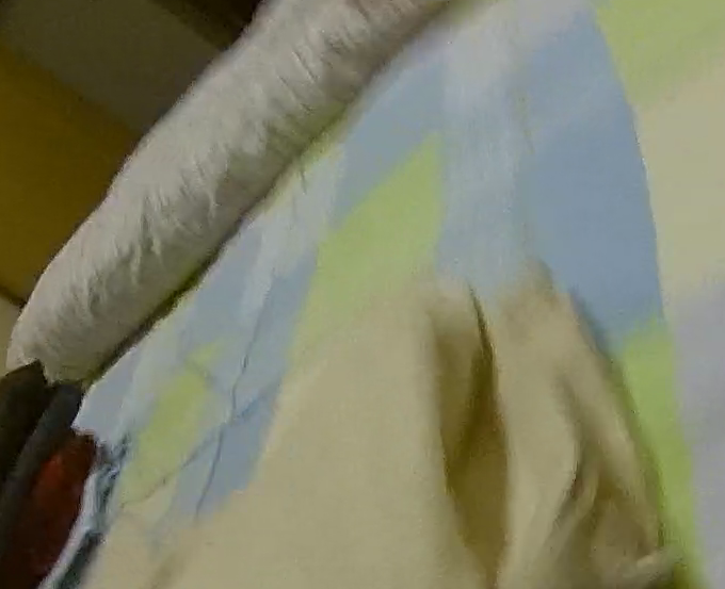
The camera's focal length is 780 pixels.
Depth of pixel (x=311, y=156) from the viewer, in centimeters? No need to be exact.
I'd estimate 88 centimeters.
Any idea how far pixel (x=664, y=143) is from pixel (x=261, y=200), in centimeters? No need to be exact.
They're about 64 centimeters apart.
Check: pixel (x=664, y=143) nearer than 50 centimeters to camera?
yes
Does the gap between the lens and pixel (x=98, y=47) exceed 100 centimeters?
yes
Looking at this photo, is pixel (x=261, y=200) or pixel (x=661, y=375) farther from where the picture was taken?
Pixel (x=261, y=200), I'd say.
Let me know the depth of pixel (x=235, y=16). Give it in centimeters. No need to be exact.
That's 331 centimeters.
